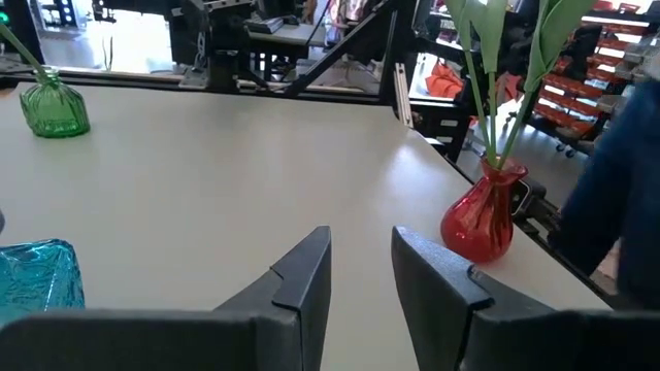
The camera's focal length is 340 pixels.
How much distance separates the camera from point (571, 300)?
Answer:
31.5 centimetres
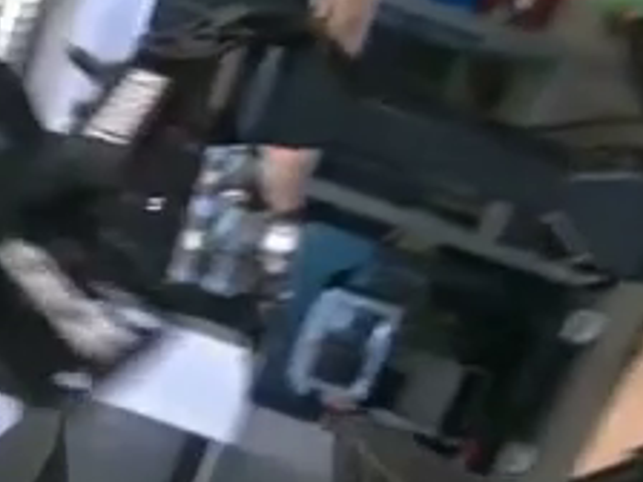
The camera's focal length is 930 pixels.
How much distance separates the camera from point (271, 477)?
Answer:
474.3 centimetres
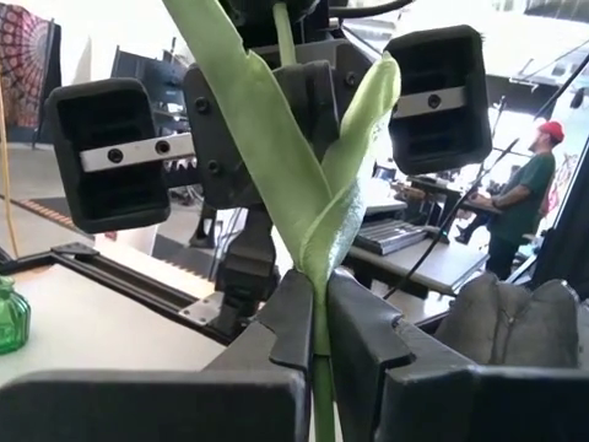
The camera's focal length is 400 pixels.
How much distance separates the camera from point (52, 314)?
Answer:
55.5 centimetres
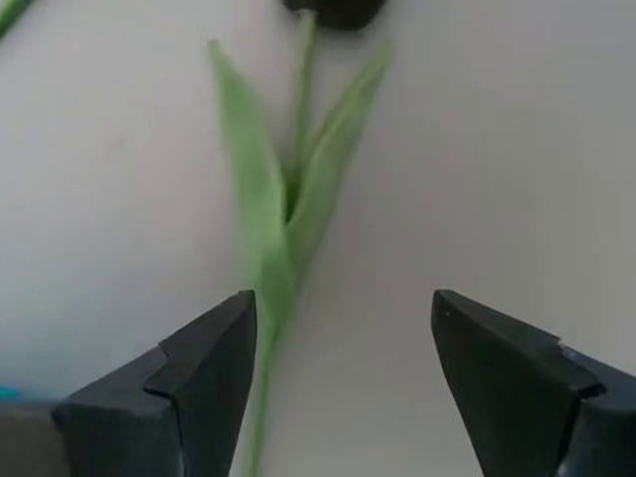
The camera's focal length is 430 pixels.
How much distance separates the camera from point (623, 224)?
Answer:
15.3 centimetres
